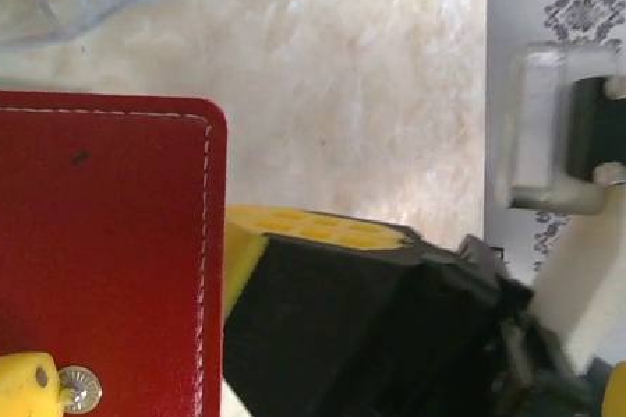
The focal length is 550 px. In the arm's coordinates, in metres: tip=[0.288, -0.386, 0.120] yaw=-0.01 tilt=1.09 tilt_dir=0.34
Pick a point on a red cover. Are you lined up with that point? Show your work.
Red cover: at (56, 218)
Where the gripper would land if lowered vertically: (230, 355)
Offset right in the picture ≈ -0.021 m
Offset up in the picture ≈ 0.029 m
Picture right, in the arm's axes = (cos(yaw), sin(yaw)) = (cos(-0.01), sin(-0.01)) = (1.000, -0.010)
Picture up, in the arm's axes = (-sin(yaw), cos(yaw)) = (0.010, 1.000)
Move = offset right × picture right + offset up × picture up = -0.021 × (1.000, -0.010) + 0.029 × (0.010, 1.000) = (-0.021, 0.029) m
New position = tip + move = (0.288, -0.386) + (-0.021, 0.029) = (0.267, -0.357) m
Length of the move = √((-0.021)² + 0.029²) = 0.036 m
Lined up (within 0.02 m)? 0.036 ≥ 0.02, so no
